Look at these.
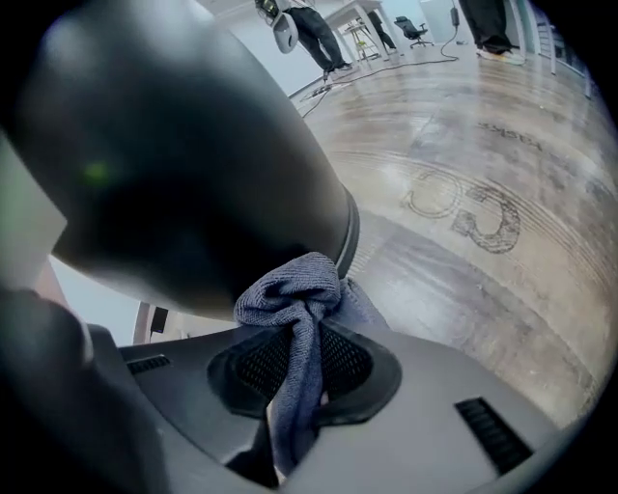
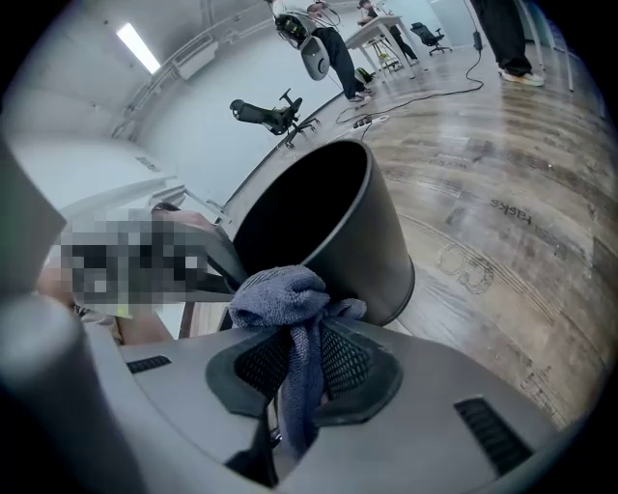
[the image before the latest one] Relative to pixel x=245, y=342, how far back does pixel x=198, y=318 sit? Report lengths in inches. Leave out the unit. 6.9
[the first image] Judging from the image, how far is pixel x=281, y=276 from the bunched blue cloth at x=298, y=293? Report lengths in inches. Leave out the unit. 0.6
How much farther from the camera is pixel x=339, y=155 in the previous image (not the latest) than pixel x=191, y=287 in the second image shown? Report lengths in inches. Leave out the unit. 3.2
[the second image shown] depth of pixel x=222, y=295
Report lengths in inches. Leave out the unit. 6.0
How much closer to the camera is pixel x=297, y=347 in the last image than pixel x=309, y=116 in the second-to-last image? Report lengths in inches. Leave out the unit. 15.7
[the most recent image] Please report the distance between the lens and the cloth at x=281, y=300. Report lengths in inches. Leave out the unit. 3.7
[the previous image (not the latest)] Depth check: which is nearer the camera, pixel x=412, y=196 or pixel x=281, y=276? pixel x=281, y=276
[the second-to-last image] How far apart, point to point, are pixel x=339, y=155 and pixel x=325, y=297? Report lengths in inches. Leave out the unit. 8.9
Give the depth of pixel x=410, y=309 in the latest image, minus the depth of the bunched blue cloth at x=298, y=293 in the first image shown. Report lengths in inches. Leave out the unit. 4.8
